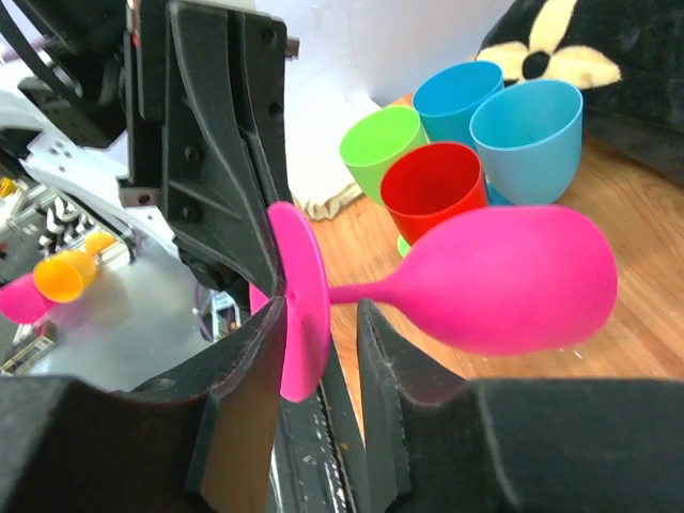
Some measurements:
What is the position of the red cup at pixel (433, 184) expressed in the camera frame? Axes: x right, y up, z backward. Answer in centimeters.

8.5, 6.3, -37.5

